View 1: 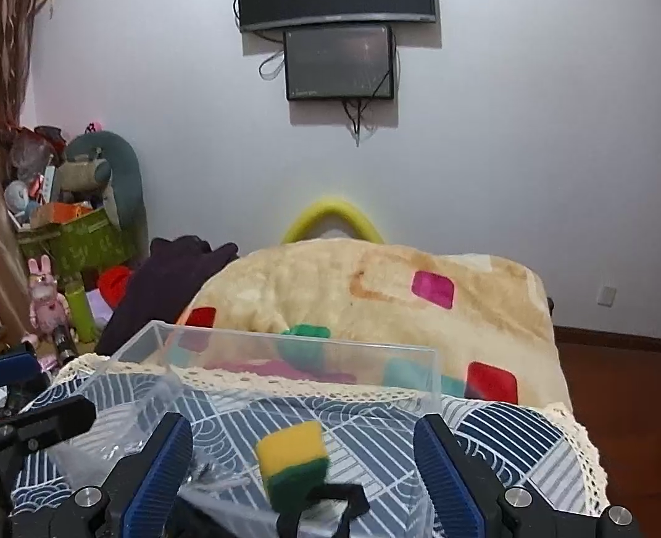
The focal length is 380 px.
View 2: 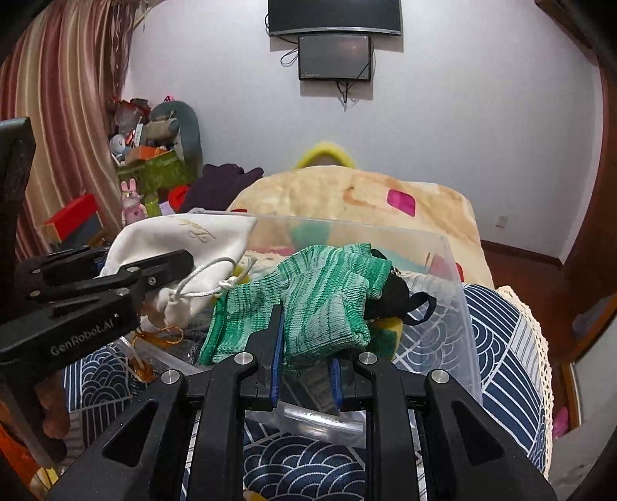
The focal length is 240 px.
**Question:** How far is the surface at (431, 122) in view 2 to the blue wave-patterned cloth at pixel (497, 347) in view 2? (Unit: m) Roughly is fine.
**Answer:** Estimated: 1.4 m.

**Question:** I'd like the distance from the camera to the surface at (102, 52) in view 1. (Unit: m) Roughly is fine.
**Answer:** Roughly 1.4 m from the viewpoint.

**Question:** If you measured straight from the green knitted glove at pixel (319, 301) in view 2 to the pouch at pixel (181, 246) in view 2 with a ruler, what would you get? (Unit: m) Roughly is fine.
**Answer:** My estimate is 0.1 m.

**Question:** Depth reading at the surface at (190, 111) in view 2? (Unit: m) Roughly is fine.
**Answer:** Maybe 1.3 m.

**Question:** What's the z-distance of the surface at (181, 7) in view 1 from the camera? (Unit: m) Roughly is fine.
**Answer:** Somewhere near 1.3 m.

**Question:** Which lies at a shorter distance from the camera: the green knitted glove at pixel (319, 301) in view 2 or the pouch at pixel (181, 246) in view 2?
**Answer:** That would be the green knitted glove.

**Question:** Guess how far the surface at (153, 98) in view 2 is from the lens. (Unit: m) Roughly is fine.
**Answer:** Roughly 1.3 m from the viewpoint.

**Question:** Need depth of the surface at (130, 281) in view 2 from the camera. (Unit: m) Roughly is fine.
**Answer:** Its depth is about 0.1 m.

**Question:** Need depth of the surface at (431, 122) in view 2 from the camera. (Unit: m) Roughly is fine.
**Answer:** 1.0 m, roughly.

